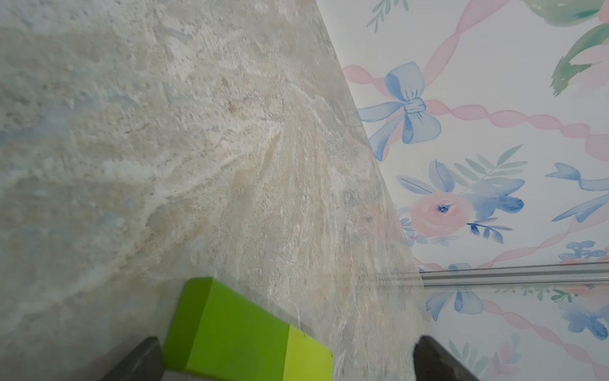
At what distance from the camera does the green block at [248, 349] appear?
4.7 inches
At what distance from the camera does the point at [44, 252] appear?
2.9 inches
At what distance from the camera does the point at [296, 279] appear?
7.6 inches
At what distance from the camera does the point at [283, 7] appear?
9.7 inches
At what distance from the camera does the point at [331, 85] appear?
13.2 inches
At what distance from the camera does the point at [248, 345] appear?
4.7 inches
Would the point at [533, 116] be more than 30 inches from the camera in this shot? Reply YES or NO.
NO
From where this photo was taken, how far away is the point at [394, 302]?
17.1 inches
